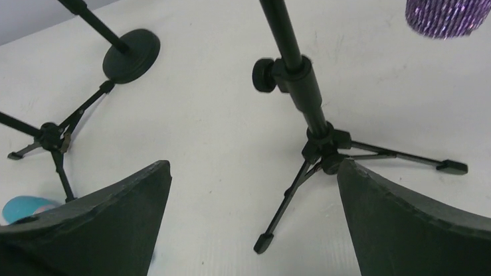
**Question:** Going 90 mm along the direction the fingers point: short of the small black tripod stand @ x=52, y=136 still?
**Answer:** Yes.

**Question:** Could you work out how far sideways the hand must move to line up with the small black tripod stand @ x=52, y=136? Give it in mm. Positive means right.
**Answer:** -298

